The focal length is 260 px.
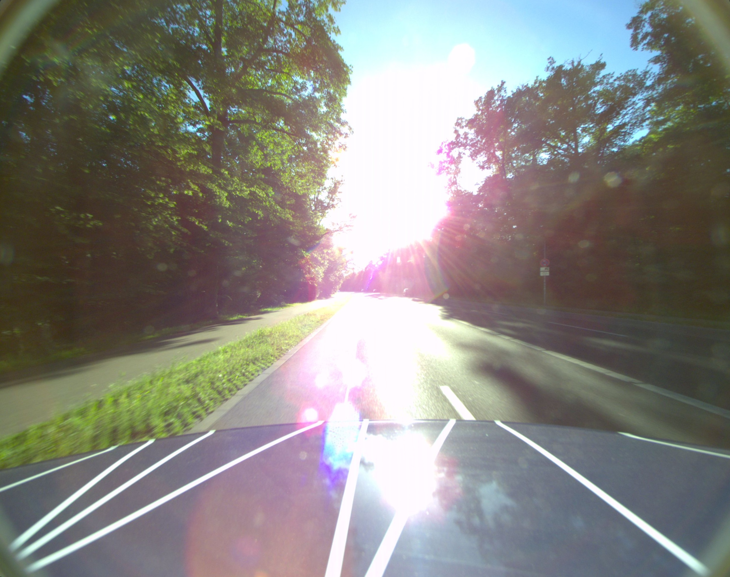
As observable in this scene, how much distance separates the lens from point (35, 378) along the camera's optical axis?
515 cm

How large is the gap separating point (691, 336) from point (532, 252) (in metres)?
30.9

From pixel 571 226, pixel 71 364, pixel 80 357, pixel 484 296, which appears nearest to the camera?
pixel 71 364

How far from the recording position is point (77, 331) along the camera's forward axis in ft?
23.8

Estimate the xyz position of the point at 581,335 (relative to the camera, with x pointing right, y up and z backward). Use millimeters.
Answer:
(6803, -1398, -8112)

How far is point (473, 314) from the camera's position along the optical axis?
14.6 m

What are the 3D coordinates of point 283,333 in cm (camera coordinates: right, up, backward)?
(-288, -145, -893)

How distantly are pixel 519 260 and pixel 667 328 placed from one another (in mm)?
22004

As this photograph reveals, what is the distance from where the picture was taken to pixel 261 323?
13259mm

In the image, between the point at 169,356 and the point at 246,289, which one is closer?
the point at 169,356

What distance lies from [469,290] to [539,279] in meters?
15.6

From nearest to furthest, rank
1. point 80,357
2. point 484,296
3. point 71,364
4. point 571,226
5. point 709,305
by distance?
point 71,364 < point 80,357 < point 709,305 < point 571,226 < point 484,296

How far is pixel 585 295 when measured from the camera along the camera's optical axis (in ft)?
63.1

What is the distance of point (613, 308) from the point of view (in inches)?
623

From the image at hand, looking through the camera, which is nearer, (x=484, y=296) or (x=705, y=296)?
(x=705, y=296)

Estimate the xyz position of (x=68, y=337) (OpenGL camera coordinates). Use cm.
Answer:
(-860, -133, -741)

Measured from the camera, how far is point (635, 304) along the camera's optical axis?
15.1 metres

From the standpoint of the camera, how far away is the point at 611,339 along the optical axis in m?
7.39

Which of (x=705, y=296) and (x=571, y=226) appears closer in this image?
(x=705, y=296)

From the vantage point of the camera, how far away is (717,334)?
7.54m

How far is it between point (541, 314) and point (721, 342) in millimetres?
6817

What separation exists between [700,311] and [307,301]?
3246 cm

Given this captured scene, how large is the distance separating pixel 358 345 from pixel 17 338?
26.2 feet
